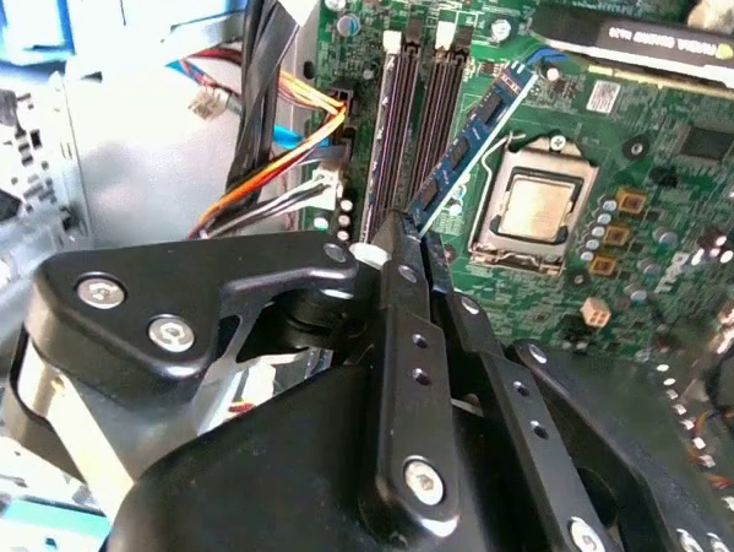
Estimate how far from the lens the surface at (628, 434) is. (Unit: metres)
0.104 metres

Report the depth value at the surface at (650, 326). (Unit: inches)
11.0 inches

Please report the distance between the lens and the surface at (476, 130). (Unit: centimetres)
16.1 centimetres

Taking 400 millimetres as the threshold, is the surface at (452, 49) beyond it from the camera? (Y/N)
N

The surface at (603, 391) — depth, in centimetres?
28.2 centimetres

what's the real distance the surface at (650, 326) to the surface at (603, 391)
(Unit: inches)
1.8 inches

